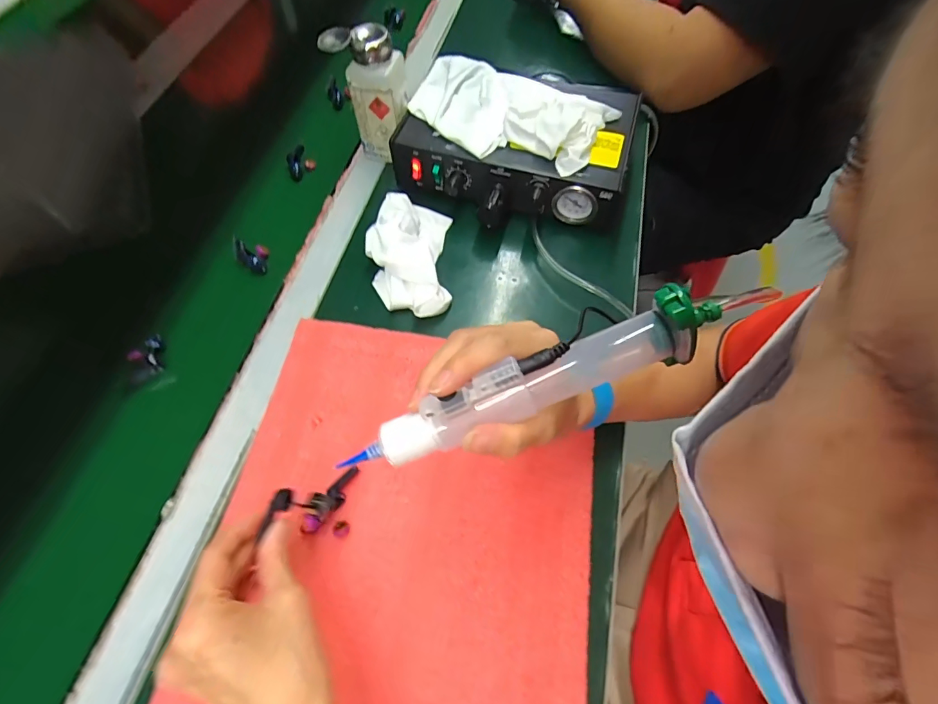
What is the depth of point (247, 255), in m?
0.449
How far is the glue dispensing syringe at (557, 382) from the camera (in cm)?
22.1
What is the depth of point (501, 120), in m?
0.440
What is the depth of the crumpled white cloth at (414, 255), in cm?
43.4
